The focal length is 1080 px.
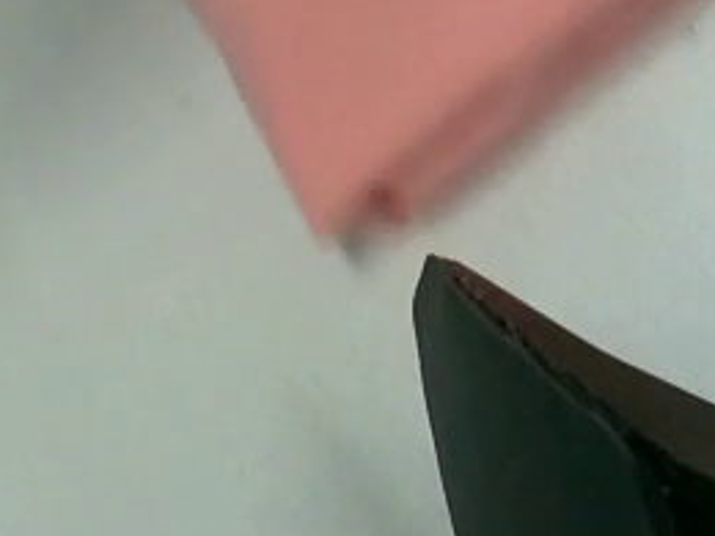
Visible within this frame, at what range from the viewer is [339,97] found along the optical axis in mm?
366

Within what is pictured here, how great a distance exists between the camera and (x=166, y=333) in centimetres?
40.9

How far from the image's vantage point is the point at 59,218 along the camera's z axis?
1.461 feet

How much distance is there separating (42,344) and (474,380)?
0.345 meters

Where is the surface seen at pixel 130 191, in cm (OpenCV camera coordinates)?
(-9.1, -3.1, 42.7)

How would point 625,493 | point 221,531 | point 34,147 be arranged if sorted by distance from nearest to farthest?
point 625,493 → point 221,531 → point 34,147

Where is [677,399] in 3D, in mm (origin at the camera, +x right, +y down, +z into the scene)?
(28, 11, 103)

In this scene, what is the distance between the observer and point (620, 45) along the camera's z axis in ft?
1.106

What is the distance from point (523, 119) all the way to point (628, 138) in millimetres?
33

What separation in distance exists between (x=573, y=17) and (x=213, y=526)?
0.211 metres

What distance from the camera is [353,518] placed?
0.363 m

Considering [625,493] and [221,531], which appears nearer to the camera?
[625,493]

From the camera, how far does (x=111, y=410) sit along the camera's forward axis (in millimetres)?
418

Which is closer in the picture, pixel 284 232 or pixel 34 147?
pixel 284 232

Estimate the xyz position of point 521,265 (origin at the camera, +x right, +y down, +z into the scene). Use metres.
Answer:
(0.049, -0.002, 0.345)

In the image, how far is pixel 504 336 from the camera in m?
0.119

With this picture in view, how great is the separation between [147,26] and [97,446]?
0.562 feet

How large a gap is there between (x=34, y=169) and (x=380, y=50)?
178mm

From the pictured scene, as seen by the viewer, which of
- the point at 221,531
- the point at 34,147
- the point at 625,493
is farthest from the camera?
the point at 34,147

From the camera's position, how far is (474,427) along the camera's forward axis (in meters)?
0.129

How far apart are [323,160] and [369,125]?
0.020 meters

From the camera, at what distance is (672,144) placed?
12.88 inches
